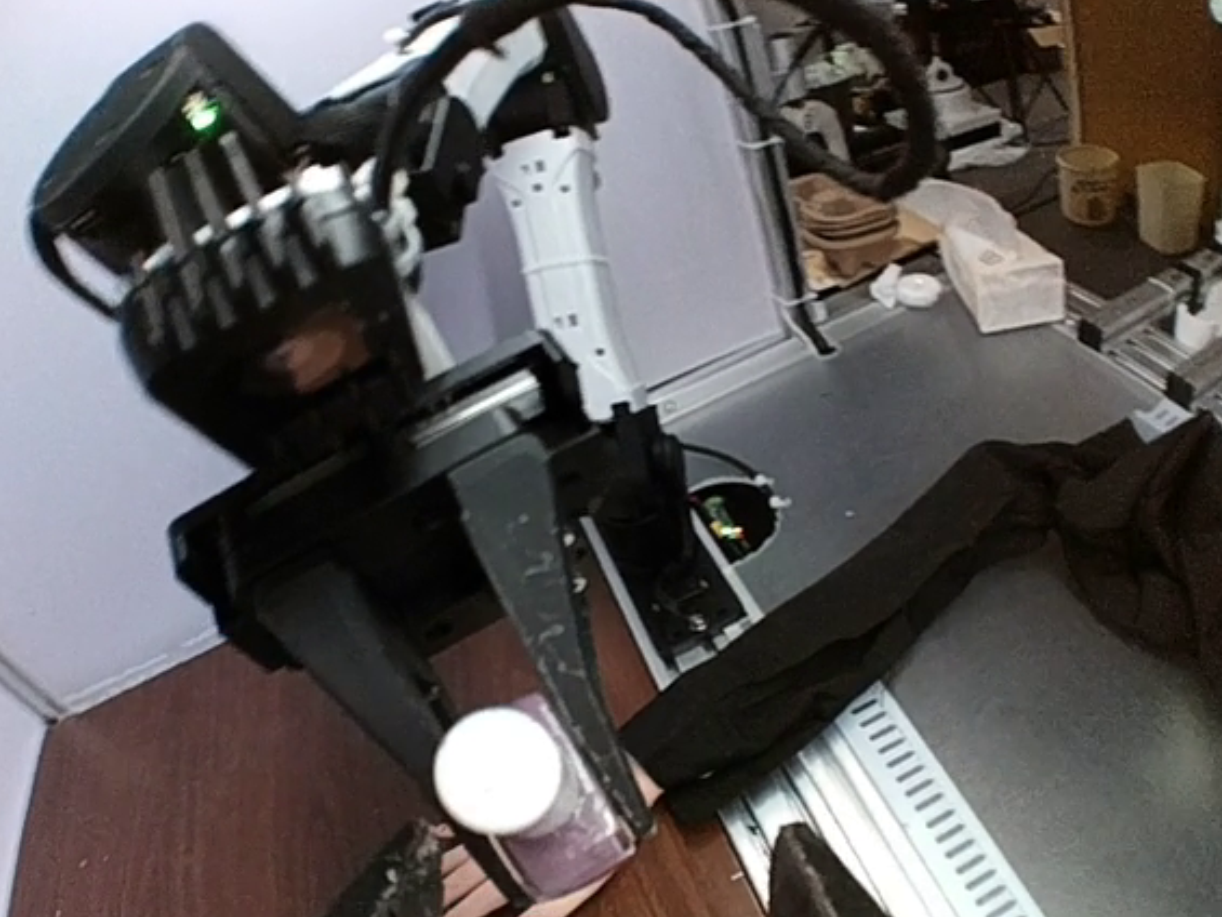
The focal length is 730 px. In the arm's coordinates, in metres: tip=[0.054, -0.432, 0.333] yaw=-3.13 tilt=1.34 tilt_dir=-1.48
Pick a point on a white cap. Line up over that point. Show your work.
White cap: at (500, 768)
Where the gripper would land: (606, 861)
Offset right in the picture ~ -0.006 m
Offset up in the picture ~ 0.005 m
Picture right, in the arm's axes = (cos(yaw), sin(yaw)) = (cos(-3.13), sin(-3.13)) = (-1.000, -0.012)
Picture up, in the arm's axes = (-sin(yaw), cos(yaw)) = (0.012, -1.000)
Move = offset right * picture right + offset up * picture up = -0.006 * (-1.000, -0.012) + 0.005 * (0.012, -1.000) = (0.006, -0.005) m
New position = tip + move = (0.054, -0.432) + (0.006, -0.005) = (0.060, -0.437) m
Length of the move = sqrt(0.006**2 + (-0.005)**2) = 0.008 m
Lined up before the move (within 0.02 m)? 0.008 < 0.02, so yes
